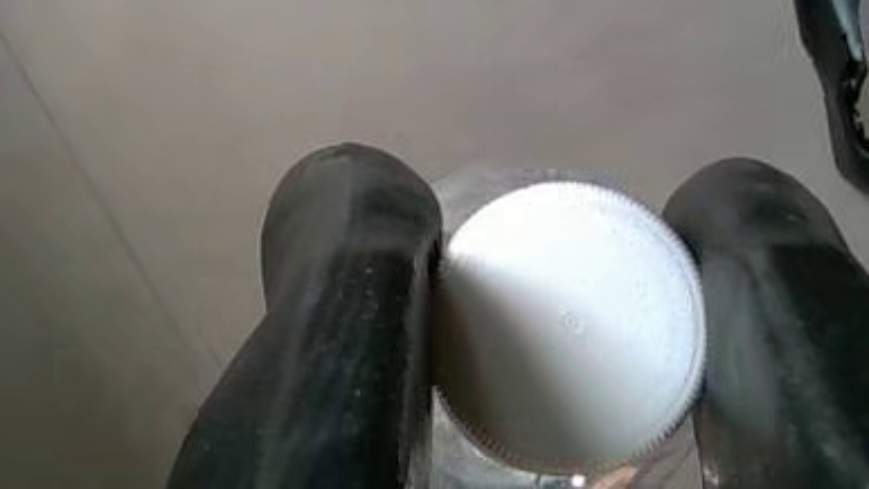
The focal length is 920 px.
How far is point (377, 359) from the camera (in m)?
0.062
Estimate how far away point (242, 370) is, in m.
0.063
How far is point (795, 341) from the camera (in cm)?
6.6
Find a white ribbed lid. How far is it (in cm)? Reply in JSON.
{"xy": [568, 294], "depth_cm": 8.5}
